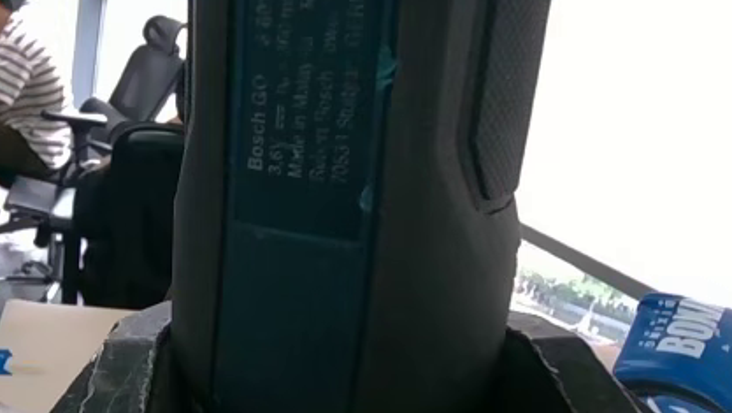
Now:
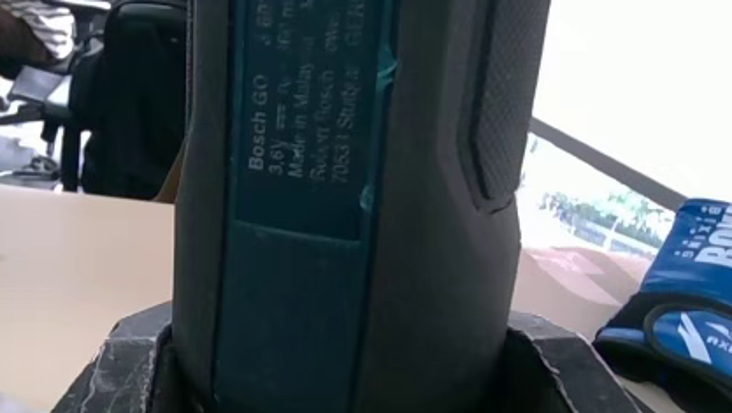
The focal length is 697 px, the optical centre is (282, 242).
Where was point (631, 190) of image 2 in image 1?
[602, 281]
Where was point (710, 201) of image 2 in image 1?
[665, 295]
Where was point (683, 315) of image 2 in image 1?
[649, 400]
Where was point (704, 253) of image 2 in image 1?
[664, 343]
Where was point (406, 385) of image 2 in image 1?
on the gripper
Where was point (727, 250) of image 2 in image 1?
[683, 339]
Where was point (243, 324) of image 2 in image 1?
on the gripper
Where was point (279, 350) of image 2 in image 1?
on the gripper
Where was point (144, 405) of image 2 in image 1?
on the gripper
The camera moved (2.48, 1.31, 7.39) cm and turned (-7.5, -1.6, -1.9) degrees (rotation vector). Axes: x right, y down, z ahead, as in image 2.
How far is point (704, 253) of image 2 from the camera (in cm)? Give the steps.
Same point in image 1: (664, 343)
Lens distortion: small
Without the rotation = (664, 343) rotated by (7.5, 1.6, 1.9) degrees = (683, 265)
Shift in x = 683 − 704 = -21 px
Pixels from centre = 683 − 282 = 401 px
Depth = (focal length × move right − pixels from centre × move ahead) ÷ shift = (697 × 2.48 − 401 × 7.39) ÷ (-21) = (1728.56 − 2963.39) ÷ (-21) = -1234.83 ÷ (-21) = 58.8 cm
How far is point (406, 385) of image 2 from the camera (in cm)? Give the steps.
Same point in image 1: it moves with the camera, so can't triangulate
Estimated depth ≈ 6.8 cm
